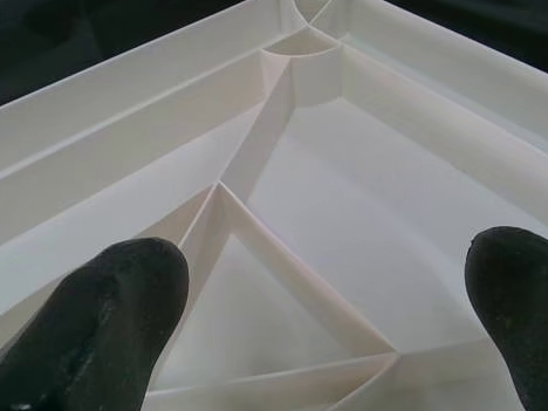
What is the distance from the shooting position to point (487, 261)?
0.297ft

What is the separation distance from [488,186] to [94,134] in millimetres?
183

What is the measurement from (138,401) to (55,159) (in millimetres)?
158

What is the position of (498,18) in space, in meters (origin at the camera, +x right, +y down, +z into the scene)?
(0.143, -0.119, 0.296)

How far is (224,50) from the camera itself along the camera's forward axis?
26.0 cm

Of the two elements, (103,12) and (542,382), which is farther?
(103,12)

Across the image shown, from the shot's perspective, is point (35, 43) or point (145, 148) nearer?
point (145, 148)

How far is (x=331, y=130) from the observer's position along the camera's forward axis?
0.820 feet

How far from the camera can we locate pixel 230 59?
259 millimetres

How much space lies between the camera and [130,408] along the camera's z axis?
0.077 metres

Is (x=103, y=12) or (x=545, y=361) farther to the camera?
(x=103, y=12)

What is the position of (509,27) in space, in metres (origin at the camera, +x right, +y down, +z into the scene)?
(0.146, -0.110, 0.288)

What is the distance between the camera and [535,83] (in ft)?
0.718

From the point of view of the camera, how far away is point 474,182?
21.7 cm

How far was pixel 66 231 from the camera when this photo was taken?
0.205 metres

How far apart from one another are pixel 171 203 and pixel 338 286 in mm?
81

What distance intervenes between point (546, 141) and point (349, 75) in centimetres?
10.2

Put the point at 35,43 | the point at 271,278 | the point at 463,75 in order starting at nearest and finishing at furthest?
the point at 271,278 < the point at 463,75 < the point at 35,43

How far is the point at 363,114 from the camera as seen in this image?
0.255 metres

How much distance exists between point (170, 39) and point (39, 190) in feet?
0.341

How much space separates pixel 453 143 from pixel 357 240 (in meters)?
0.068

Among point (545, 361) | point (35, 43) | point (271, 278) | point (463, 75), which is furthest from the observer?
point (35, 43)

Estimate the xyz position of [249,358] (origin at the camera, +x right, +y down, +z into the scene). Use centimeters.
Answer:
(-0.8, 5.5, 16.6)
